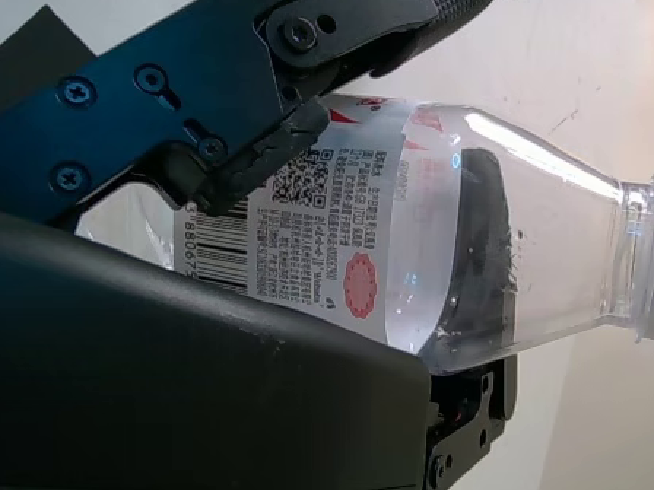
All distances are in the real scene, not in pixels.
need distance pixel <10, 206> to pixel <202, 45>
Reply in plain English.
The distance separating pixel <10, 206> and pixel <202, 45> is roughly 0.031 m.
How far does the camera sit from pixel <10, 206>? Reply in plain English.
Pixel <10, 206> has a depth from the camera of 0.069 m.
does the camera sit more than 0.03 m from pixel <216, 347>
Yes
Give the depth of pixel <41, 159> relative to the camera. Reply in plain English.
The distance between the lens and pixel <41, 159> is 0.070 m.
